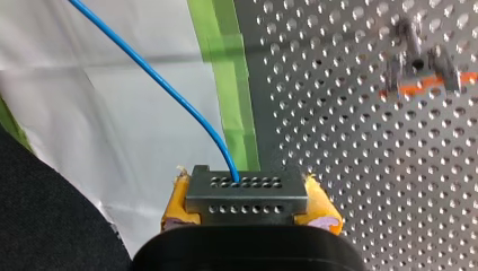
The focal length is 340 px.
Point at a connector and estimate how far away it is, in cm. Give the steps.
Location: (246, 198)
Opposite edges: (186, 194), (306, 194)
Span in the image = 306 − 186 = 120 px
Physical span ≈ 3.9 cm
Distance from the camera = focal length × physical span / span in the image = 340 × 3.9 / 120 = 11.1 cm
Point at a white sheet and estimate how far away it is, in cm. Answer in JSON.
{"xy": [103, 129], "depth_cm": 50.4}
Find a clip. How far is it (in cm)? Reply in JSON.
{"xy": [445, 69], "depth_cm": 15.9}
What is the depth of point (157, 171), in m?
0.501
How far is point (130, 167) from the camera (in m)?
0.526
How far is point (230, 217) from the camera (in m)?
0.114
